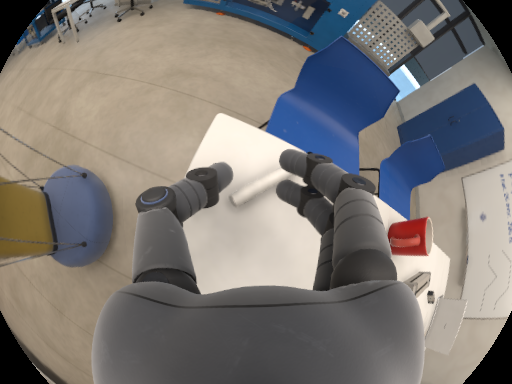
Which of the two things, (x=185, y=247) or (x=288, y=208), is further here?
(x=288, y=208)

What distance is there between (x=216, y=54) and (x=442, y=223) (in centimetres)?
336.3

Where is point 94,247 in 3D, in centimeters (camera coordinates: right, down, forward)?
(-76.1, 26.2, 51.1)

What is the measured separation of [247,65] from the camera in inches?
48.28

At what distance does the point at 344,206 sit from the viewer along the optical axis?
0.074 m

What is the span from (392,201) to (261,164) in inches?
38.83

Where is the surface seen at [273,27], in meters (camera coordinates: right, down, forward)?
(0.252, -2.370, 1.621)

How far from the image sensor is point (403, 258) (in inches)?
11.83

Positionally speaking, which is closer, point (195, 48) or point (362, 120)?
point (362, 120)

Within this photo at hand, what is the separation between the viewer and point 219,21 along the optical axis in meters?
1.321

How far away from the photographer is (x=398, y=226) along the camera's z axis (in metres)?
0.264

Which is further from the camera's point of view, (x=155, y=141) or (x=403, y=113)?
(x=403, y=113)

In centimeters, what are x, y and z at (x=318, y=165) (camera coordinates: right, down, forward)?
(4.4, -1.9, 11.4)

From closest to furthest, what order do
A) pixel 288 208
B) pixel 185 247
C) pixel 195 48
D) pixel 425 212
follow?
pixel 185 247, pixel 288 208, pixel 195 48, pixel 425 212

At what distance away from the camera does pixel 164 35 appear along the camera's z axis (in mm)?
1034

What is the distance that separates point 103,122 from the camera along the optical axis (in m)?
0.746

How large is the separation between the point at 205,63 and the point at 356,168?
1.372 m

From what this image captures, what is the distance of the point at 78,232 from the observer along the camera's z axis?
1.497 ft

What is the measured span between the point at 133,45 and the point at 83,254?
184.0cm

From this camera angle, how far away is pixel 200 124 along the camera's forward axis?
0.971 meters

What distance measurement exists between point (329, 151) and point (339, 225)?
67.6cm

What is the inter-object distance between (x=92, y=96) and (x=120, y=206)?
3.208 feet

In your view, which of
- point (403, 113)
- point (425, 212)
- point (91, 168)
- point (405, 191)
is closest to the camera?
point (91, 168)
